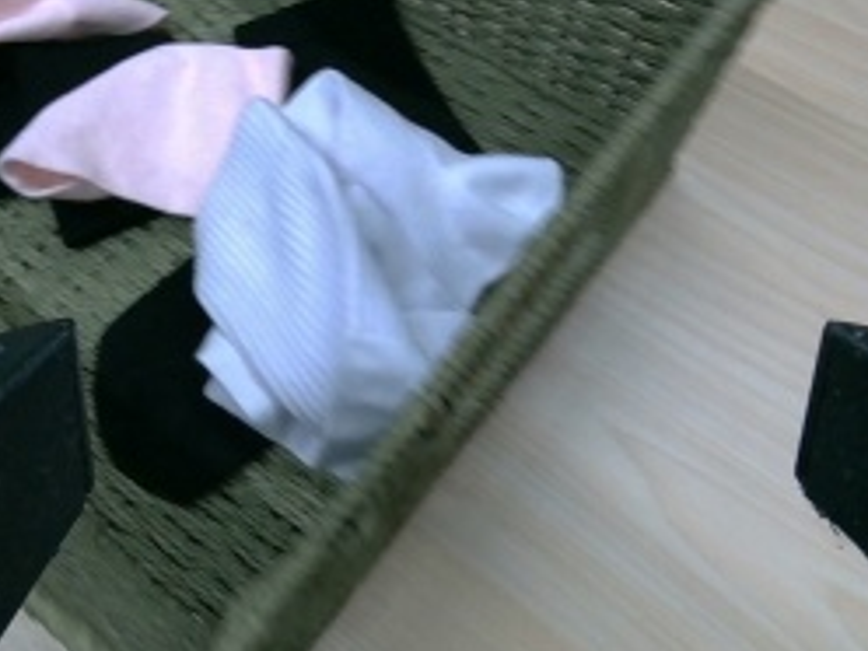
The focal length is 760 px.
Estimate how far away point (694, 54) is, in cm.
19.1
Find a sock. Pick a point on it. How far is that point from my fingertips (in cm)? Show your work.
Where the fingertips would meet: pixel (436, 359), depth ≈ 11.2 cm
Sock: pixel (180, 446), depth ≈ 27.2 cm
Forward = object depth − fingertip depth = 27.2 − 11.2 = 16.0 cm
Right of the fingertips ≈ -7.9 cm
Down from the fingertips ≈ 4.3 cm
Total distance = √(forward² + right² + down²) = √(16.0² + (-7.9)² + 4.3²) = 18.4 cm
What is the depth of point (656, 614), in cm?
25.1
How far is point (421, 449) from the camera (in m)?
0.181
